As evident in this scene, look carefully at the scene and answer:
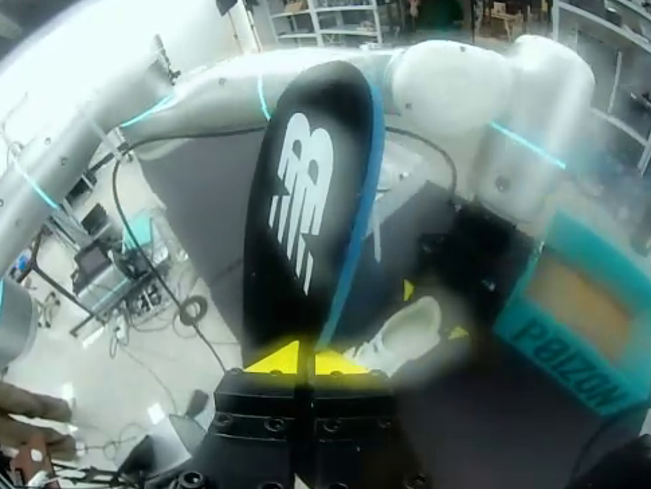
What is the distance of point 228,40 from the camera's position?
363.0 centimetres

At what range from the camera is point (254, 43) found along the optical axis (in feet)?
12.853

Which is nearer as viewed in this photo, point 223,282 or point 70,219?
point 223,282

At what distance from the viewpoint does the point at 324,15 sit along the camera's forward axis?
3.253 m

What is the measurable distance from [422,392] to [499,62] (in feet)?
1.767

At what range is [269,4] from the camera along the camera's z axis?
352.7cm

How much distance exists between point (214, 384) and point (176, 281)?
81.4 centimetres

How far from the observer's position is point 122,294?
64.67 inches

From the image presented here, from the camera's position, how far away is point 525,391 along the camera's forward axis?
41.3 centimetres

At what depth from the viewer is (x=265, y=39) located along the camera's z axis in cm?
397.5

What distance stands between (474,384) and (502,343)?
0.364ft

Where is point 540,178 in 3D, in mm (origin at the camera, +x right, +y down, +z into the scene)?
(204, -61, 206)

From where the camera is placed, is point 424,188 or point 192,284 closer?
point 424,188

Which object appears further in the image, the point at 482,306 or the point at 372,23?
the point at 372,23

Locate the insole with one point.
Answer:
(308,211)

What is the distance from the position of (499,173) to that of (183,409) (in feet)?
5.336

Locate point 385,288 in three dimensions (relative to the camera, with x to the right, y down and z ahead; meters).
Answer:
(0.138, 0.099, 0.633)

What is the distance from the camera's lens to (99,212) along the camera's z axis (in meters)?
1.831
